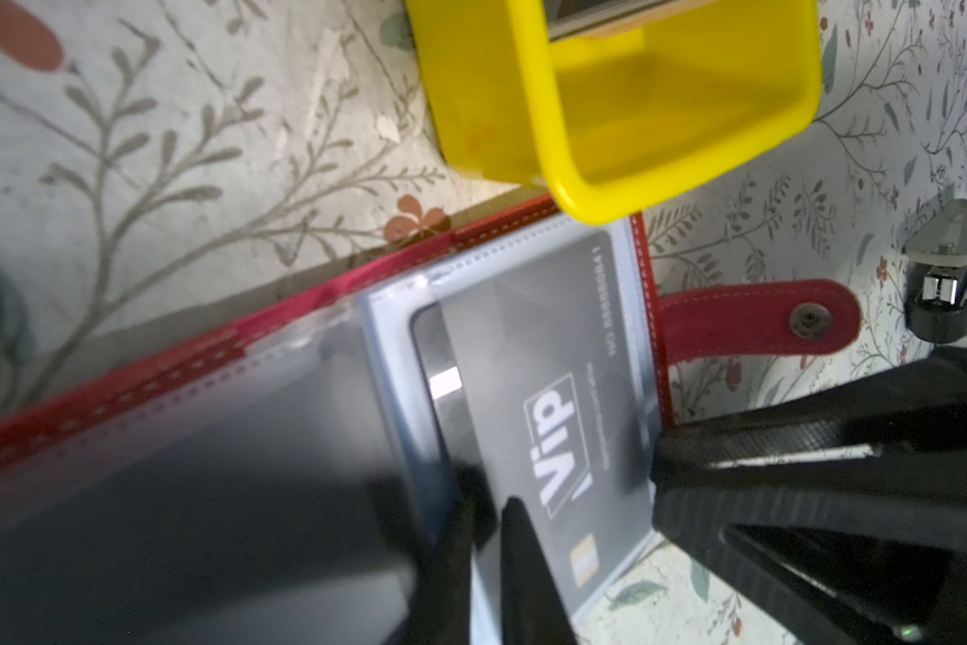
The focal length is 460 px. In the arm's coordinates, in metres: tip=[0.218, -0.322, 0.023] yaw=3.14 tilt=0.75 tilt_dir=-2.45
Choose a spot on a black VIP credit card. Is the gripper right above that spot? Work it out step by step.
Black VIP credit card: at (536, 352)
Where the gripper would land: (452, 507)
Gap right in the image ≈ 0.015 m
Gap up in the image ≈ 0.033 m
Image right, in the arm's axes = (cos(yaw), sin(yaw)) = (cos(3.14), sin(3.14)) = (-1.000, 0.002)
Image up, in the arm's axes = (-sin(yaw), cos(yaw)) = (-0.002, -1.000)
Move = gap right × image right + gap up × image up = 0.015 × (-1.000, 0.002) + 0.033 × (-0.002, -1.000) = (-0.015, -0.033) m
New position = tip + move = (0.218, -0.322) + (-0.015, -0.033) = (0.203, -0.355) m
Distance to move = √((-0.015)² + (-0.033)²) = 0.036 m
Lined up (within 0.02 m)? 0.036 ≥ 0.02, so no
